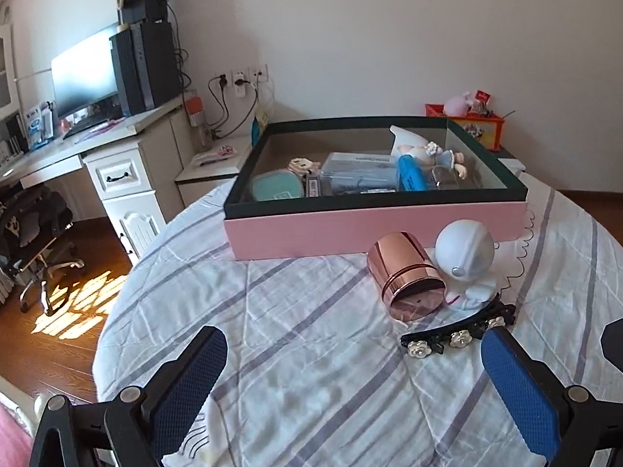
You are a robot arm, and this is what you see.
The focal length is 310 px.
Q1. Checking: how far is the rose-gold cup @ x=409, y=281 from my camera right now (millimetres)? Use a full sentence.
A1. The distance from the camera to the rose-gold cup @ x=409, y=281 is 199 millimetres.

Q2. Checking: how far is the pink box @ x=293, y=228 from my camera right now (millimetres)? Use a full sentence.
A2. The distance from the camera to the pink box @ x=293, y=228 is 260 millimetres.

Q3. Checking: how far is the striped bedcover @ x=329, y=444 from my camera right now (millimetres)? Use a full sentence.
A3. The distance from the camera to the striped bedcover @ x=329, y=444 is 146 millimetres.

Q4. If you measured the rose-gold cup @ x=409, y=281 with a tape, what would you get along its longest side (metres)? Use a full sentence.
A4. The overall length of the rose-gold cup @ x=409, y=281 works out to 0.067 metres.

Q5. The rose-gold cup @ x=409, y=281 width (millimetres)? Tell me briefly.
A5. The width of the rose-gold cup @ x=409, y=281 is 41 millimetres.

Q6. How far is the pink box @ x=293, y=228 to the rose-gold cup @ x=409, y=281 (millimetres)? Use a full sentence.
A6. In the real scene, the pink box @ x=293, y=228 and the rose-gold cup @ x=409, y=281 are separated by 114 millimetres, point to point.

